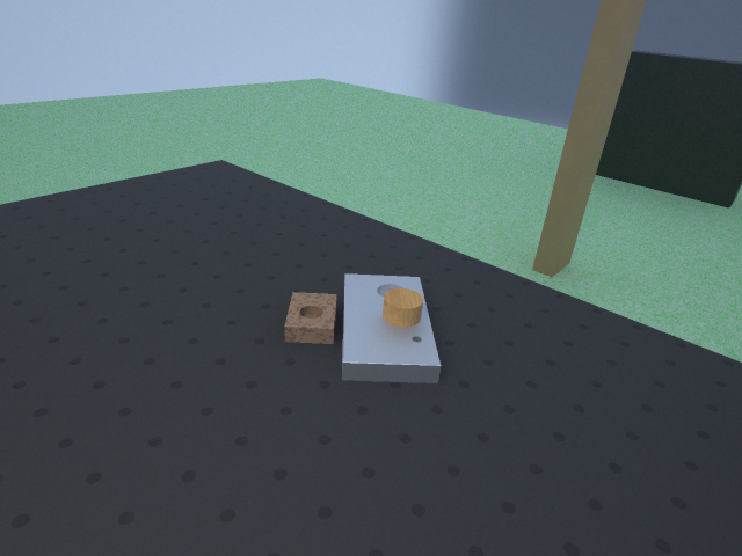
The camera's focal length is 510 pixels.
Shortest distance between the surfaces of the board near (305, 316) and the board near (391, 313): 0.008 metres
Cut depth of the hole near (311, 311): 0.010 metres
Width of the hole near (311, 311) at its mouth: 0.023 metres
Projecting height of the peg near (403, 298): 0.020 metres
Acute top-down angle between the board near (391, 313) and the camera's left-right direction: 88°
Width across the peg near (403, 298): 0.037 metres
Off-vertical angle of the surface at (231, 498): 90°
